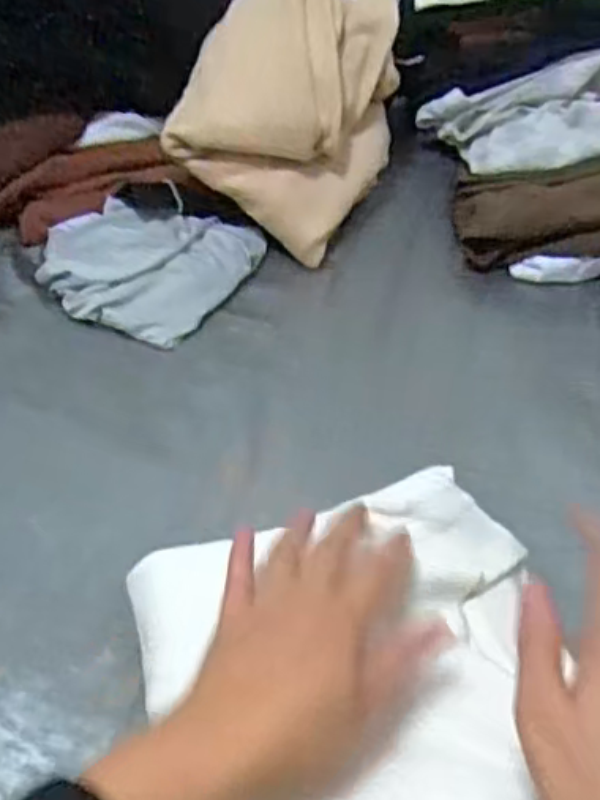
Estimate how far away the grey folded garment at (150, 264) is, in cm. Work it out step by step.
Opposite edges: (48, 232), (248, 279)
Actual size ≈ 16.2 cm
Size in pixels = √((248 − 48)² + (279 − 232)²) = 205 px
Focal length ≈ 890 px
Distance = focal length × actual size ÷ size in pixels = 890 × 16.2 ÷ 205 = 70.3 cm
